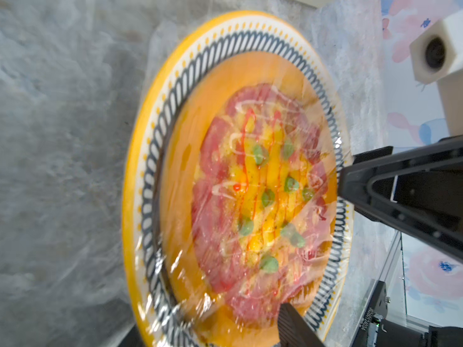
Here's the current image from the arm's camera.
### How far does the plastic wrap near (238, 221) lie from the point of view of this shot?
12.0 centimeters or so.

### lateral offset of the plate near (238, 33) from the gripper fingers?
Looks like 0.8 centimeters right.

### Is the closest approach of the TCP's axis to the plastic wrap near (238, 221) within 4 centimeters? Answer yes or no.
Yes

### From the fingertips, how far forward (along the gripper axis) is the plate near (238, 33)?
Approximately 6.9 centimeters.

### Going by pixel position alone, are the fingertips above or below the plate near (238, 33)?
The fingertips appear below the plate near (238, 33) in the 2D image.

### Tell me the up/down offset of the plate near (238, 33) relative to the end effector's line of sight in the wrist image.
Offset is 10.7 centimeters up.

